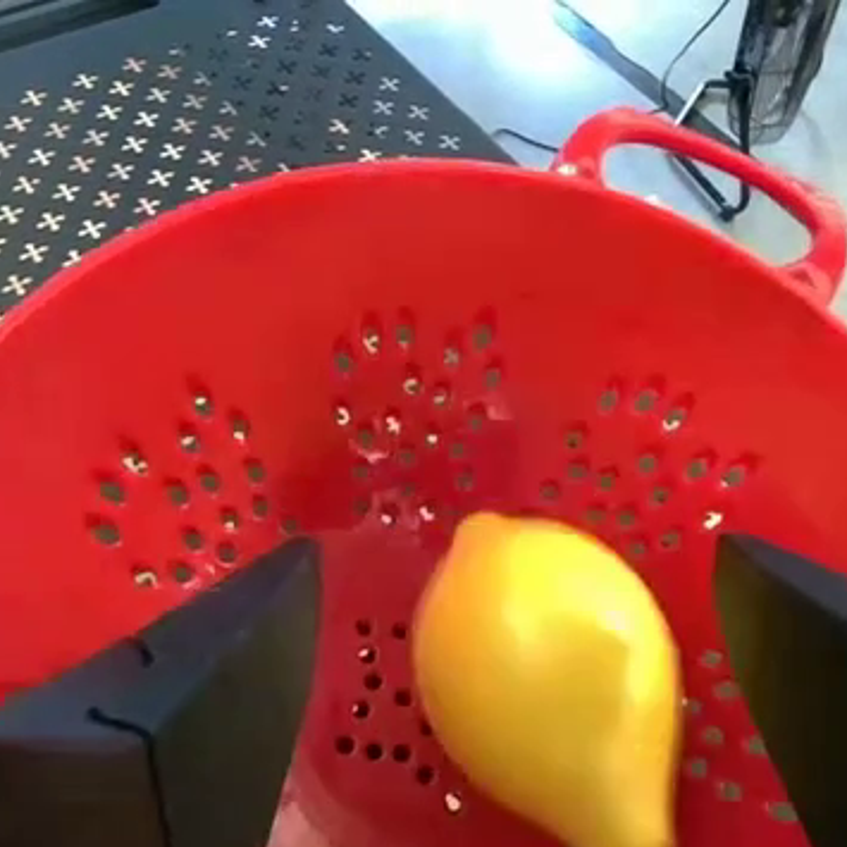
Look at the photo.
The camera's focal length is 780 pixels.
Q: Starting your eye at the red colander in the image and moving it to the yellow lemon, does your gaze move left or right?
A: Right.
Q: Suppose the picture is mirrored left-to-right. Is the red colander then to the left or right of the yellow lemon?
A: Right.
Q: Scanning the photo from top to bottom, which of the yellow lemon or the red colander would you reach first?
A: The red colander.
